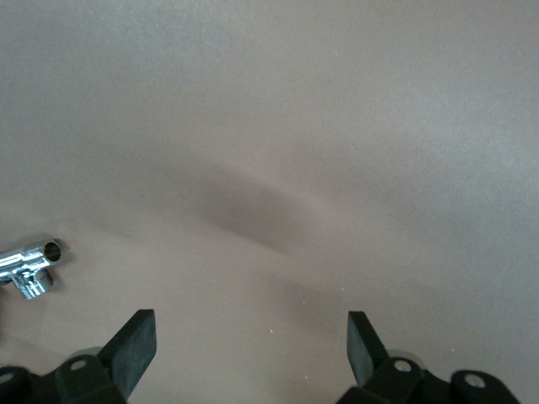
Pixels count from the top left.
From the end effector fingertips to the small chrome fitting it is 0.175 metres.
